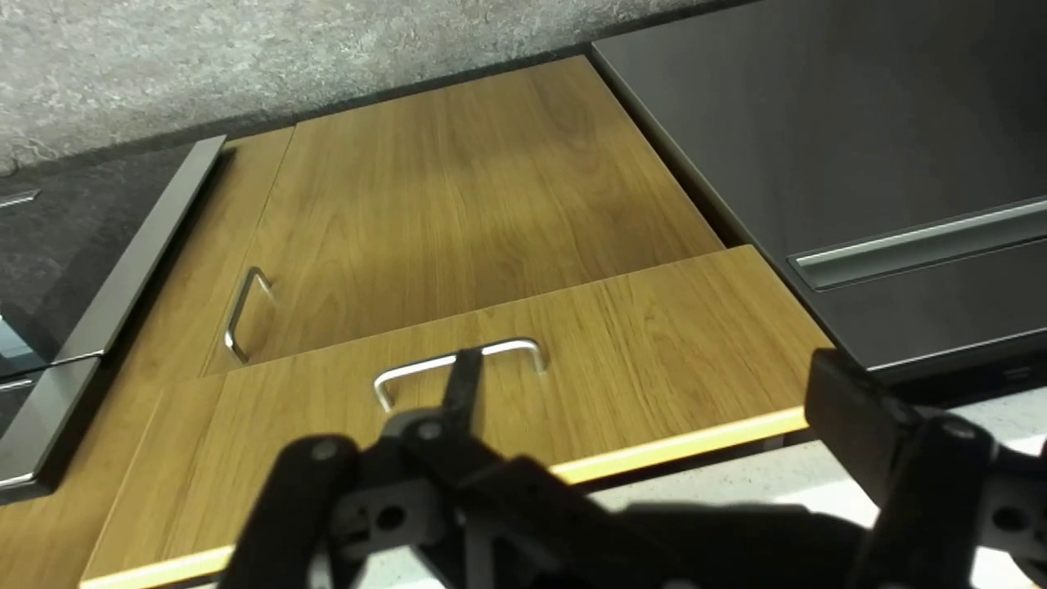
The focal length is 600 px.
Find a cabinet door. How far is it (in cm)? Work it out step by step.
Pixel: (474, 196)
Edges: (251, 249), (653, 151)
Size in the image = √((653 − 251)² + (249 − 151)²) = 414 px
True size ≈ 42.8 cm
Distance from the camera = focal length × true size / size in the image = 600 × 42.8 / 414 = 62.0 cm
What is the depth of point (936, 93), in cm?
60.2
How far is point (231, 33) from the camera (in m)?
0.887
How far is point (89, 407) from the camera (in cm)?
47.3
